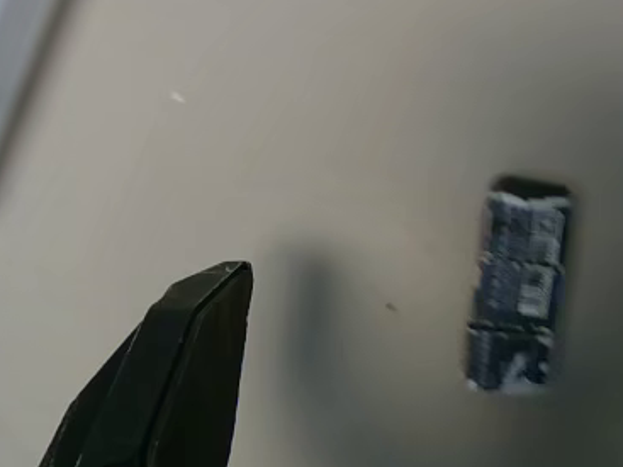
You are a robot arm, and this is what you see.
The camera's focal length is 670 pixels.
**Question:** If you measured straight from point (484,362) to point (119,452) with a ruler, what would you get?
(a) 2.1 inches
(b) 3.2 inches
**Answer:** b

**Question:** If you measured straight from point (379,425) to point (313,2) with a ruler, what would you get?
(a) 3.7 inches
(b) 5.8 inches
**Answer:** a

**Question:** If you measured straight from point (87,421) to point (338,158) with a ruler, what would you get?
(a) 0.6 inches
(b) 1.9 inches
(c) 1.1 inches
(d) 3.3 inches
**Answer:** d

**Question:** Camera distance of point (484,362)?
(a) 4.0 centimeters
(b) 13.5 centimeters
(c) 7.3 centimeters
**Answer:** b

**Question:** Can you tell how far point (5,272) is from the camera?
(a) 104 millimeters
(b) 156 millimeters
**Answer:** b

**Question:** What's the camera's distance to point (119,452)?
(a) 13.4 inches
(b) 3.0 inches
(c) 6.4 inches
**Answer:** b

